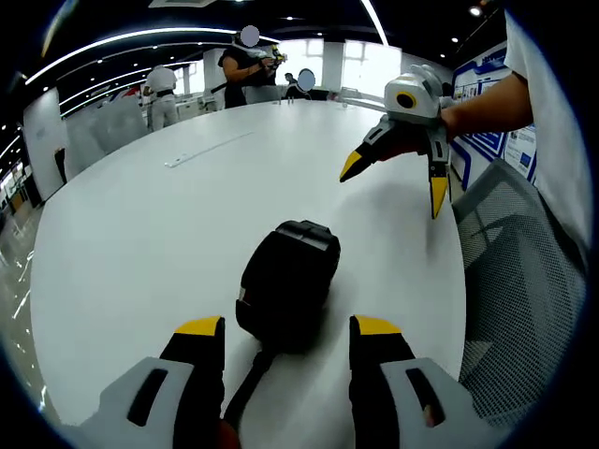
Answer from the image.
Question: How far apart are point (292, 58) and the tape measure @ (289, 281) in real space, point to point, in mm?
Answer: Estimated: 6246mm.

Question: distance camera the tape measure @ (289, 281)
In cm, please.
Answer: Close to 9.7cm.

